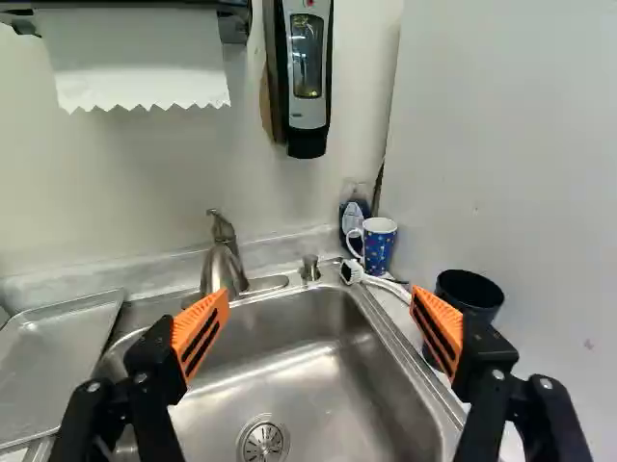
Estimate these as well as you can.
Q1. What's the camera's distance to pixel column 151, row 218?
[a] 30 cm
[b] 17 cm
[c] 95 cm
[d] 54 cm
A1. [d] 54 cm

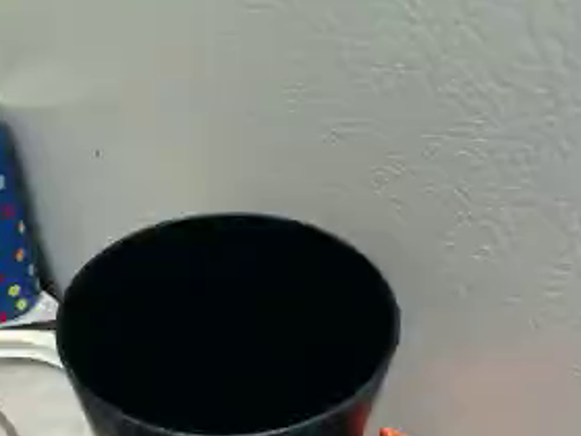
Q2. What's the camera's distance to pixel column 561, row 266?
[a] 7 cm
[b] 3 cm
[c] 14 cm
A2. [c] 14 cm

